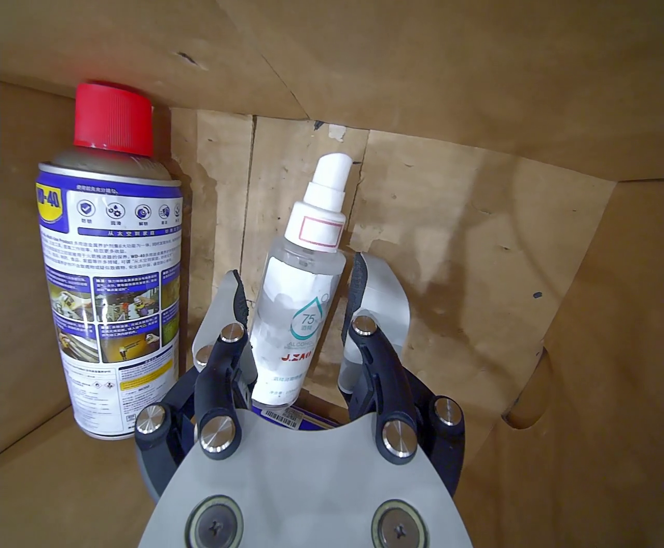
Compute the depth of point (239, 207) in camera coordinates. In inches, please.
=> ~6in
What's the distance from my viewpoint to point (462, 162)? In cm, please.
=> ~12cm
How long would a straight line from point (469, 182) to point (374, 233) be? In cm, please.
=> ~5cm
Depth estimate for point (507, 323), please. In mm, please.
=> ~130mm
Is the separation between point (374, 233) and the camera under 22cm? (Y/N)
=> Y
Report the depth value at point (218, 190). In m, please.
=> ~0.16m
